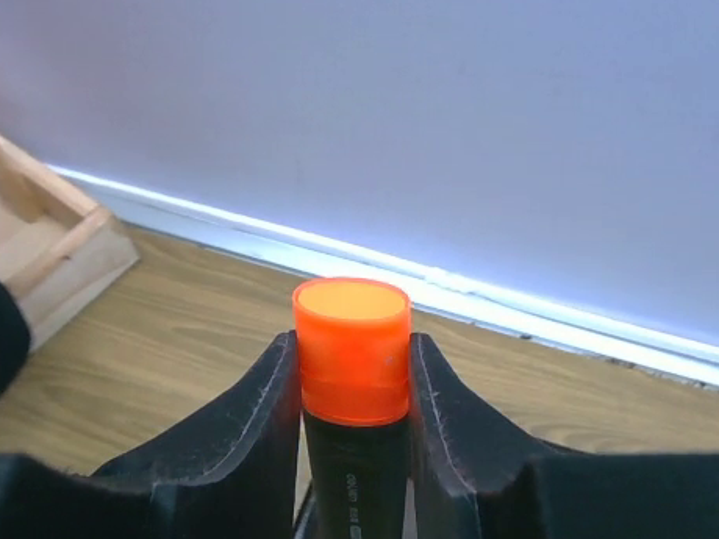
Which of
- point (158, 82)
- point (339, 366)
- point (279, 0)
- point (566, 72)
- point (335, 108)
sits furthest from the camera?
point (158, 82)

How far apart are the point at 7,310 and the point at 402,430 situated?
0.275 m

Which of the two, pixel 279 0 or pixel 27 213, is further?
pixel 27 213

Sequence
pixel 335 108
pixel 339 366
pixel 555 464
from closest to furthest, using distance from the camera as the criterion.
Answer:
pixel 555 464 < pixel 339 366 < pixel 335 108

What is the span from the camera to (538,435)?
1.261 ft

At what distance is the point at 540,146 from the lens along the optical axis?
0.345 m

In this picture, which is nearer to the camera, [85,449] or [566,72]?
[566,72]

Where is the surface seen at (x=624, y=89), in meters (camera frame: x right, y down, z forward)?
(0.132, -0.090, 0.299)

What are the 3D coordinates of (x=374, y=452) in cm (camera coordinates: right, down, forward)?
(0.3, 4.1, 13.8)

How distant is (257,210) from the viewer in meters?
0.495

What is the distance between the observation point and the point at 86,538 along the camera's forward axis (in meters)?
0.045

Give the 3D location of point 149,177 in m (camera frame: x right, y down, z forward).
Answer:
(-0.175, -0.077, 0.517)

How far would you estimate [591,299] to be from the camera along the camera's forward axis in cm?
42.8

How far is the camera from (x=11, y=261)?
481 mm

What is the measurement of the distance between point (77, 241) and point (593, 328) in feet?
1.198

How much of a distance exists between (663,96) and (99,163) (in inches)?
17.29

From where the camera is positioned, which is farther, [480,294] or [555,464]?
[480,294]

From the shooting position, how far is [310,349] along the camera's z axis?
13.4 cm

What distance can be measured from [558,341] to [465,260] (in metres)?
0.088

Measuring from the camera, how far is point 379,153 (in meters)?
0.399

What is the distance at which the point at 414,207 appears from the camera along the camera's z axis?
425 mm

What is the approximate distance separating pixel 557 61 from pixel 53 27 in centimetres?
33.6

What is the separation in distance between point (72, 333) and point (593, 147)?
1.216 feet
